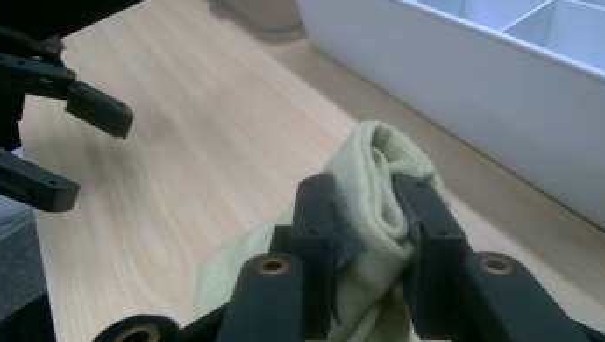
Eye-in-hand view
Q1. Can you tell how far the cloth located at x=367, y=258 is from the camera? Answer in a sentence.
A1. The camera is separated from the cloth located at x=367, y=258 by 0.080 m.

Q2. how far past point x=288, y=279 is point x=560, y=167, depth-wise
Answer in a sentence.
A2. From the camera, point x=560, y=167 is more distant than point x=288, y=279 by 0.102 m.

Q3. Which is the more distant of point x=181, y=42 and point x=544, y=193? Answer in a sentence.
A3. As for point x=181, y=42 and point x=544, y=193, the farther away is point x=181, y=42.

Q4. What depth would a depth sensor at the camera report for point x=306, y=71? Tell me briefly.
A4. The camera depth at point x=306, y=71 is 0.310 m.

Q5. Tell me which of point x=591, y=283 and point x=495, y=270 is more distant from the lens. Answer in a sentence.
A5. As for point x=591, y=283 and point x=495, y=270, the farther away is point x=591, y=283.

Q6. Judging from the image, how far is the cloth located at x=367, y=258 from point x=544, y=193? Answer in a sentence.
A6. In the real scene, the cloth located at x=367, y=258 and point x=544, y=193 are separated by 0.159 m, point to point.

